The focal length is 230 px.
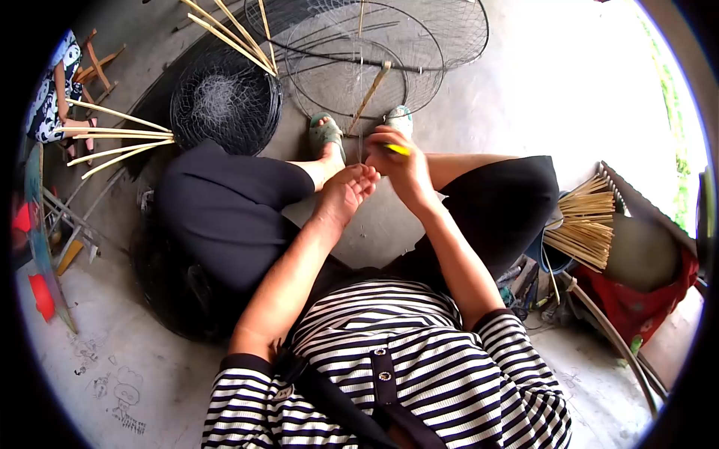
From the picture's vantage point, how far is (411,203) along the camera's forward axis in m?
0.326

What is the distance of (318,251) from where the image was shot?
0.349 m

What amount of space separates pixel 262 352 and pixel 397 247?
1.738ft

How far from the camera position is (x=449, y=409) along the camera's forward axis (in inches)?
5.50

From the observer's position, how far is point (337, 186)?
1.188 ft

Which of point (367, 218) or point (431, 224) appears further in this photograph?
point (367, 218)

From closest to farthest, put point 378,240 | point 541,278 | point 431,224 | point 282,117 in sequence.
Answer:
point 431,224 → point 282,117 → point 378,240 → point 541,278

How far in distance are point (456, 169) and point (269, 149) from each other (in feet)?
1.632

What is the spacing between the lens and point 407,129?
605 millimetres

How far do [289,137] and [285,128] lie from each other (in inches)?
1.22

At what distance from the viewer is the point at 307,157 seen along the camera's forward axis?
0.576 m

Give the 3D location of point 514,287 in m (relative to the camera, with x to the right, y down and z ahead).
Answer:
(0.640, 0.267, 0.790)

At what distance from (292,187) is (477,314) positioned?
406 millimetres

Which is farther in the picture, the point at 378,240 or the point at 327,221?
the point at 378,240

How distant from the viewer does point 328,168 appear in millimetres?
525

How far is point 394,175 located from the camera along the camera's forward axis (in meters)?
0.324

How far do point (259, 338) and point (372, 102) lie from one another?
625 mm

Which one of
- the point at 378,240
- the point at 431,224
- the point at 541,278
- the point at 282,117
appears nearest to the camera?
the point at 431,224

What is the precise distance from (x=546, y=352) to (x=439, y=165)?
925 millimetres

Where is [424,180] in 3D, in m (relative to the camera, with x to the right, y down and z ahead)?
(0.089, -0.061, 0.315)

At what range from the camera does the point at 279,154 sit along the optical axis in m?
0.611

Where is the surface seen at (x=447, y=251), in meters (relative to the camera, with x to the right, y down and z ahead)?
(0.125, 0.040, 0.318)
